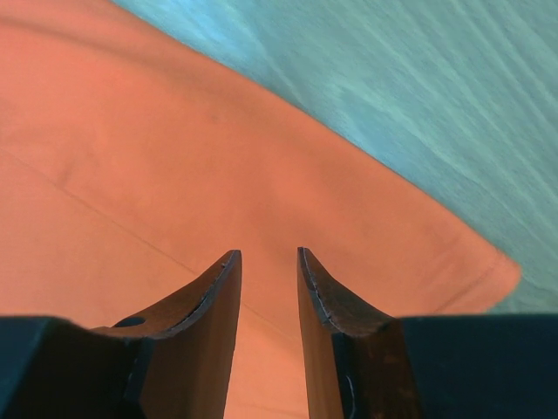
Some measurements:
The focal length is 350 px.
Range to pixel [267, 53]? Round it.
18cm.
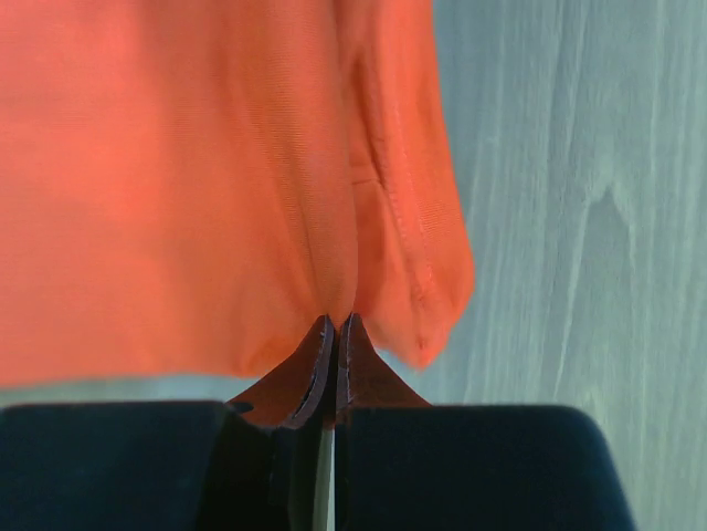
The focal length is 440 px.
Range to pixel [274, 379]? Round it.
9cm.
